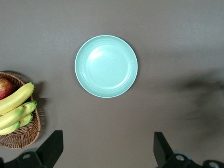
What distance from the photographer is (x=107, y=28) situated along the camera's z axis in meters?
0.484

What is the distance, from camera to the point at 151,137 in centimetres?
55.9

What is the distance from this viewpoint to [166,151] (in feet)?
0.375

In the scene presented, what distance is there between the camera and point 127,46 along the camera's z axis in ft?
1.558

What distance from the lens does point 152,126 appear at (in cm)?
54.9

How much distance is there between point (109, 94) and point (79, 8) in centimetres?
28.5

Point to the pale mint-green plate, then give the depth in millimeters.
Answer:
[106,66], 504 millimeters

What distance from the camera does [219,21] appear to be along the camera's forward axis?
46.1cm

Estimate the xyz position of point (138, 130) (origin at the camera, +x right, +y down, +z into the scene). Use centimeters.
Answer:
(9.6, 16.7, 55.6)

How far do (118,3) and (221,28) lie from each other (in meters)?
0.329

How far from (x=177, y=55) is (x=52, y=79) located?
1.387 feet

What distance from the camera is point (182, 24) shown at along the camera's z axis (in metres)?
0.469

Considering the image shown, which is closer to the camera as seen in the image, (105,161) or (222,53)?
(222,53)

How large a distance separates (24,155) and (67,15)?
1.525ft

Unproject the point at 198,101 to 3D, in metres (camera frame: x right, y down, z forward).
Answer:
(0.299, 0.059, 0.520)

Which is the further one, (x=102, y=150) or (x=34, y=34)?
(x=102, y=150)

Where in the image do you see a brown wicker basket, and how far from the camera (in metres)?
(18, 139), 0.572 metres

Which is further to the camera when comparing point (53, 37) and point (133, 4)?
point (53, 37)

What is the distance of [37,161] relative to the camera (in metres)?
0.101
